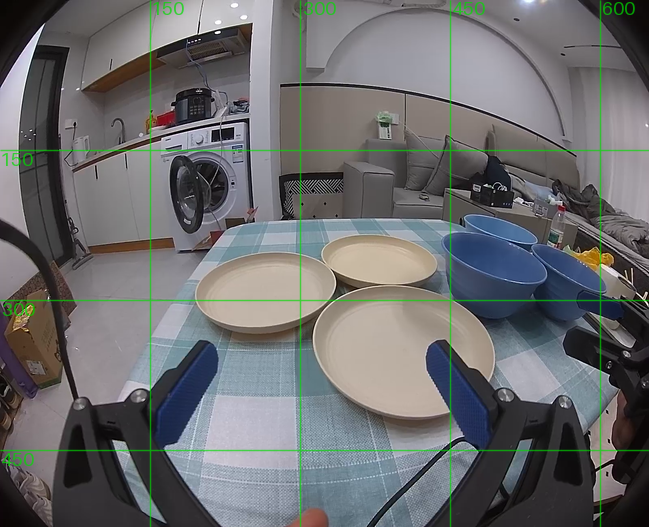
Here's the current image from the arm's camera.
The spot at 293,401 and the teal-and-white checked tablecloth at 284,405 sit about 0.01 m from each other.
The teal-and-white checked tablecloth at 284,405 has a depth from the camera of 0.20 m.
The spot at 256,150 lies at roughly 1.37 m from the camera.
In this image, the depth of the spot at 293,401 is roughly 0.20 m.
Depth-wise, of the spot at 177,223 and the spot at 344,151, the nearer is the spot at 177,223.
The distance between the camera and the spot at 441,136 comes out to 1.81 m.
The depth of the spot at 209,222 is 1.51 m.
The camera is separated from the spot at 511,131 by 1.64 m.
